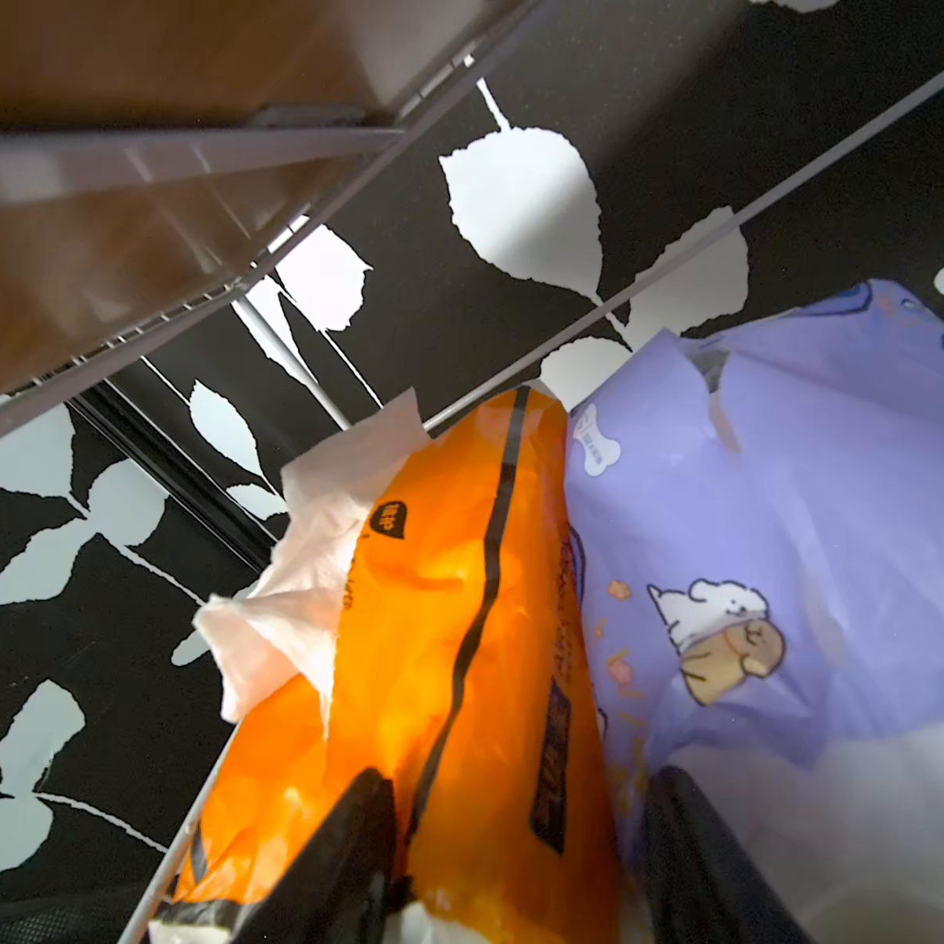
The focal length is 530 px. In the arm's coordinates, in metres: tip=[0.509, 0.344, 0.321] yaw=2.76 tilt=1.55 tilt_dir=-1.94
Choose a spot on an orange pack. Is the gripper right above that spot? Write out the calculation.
Orange pack: at (450, 794)
Where the gripper would land: (516, 787)
Error right in the image ≈ 0.004 m
Error up in the image ≈ -0.015 m
Image right, in the arm's axes = (cos(yaw), sin(yaw)) = (cos(2.76), sin(2.76)) = (-0.928, 0.372)
Image up, in the arm's axes = (-sin(yaw), cos(yaw)) = (-0.372, -0.928)
Move = error right · image right + error up · image up = 0.004 · (-0.928, 0.372) + (-0.015) · (-0.372, -0.928) = (0.002, 0.015) m
Goal = tip + move = (0.509, 0.344) + (0.002, 0.015) = (0.511, 0.359) m
Distance to move = √(0.002² + 0.015²) = 0.015 m
Lined up (within 0.02 m)? 0.015 < 0.02, so yes
